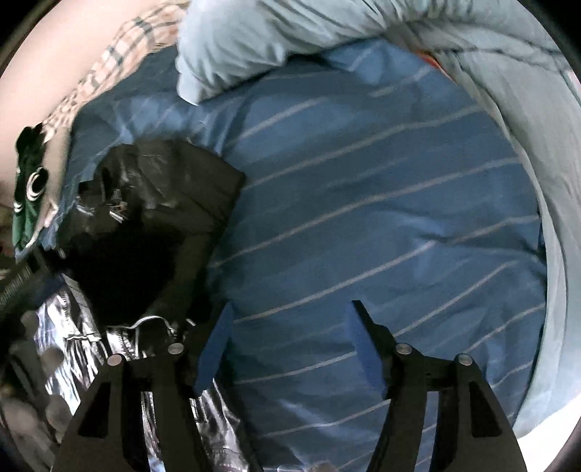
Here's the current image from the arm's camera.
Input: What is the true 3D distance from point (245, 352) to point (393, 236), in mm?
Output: about 169 millimetres
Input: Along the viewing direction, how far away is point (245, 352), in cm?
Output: about 18.8 centimetres
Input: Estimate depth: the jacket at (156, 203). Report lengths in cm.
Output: about 21.5 centimetres
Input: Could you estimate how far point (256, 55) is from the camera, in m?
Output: about 0.215 metres
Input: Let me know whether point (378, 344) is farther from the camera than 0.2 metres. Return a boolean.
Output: false
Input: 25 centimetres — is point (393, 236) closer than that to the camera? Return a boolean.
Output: true
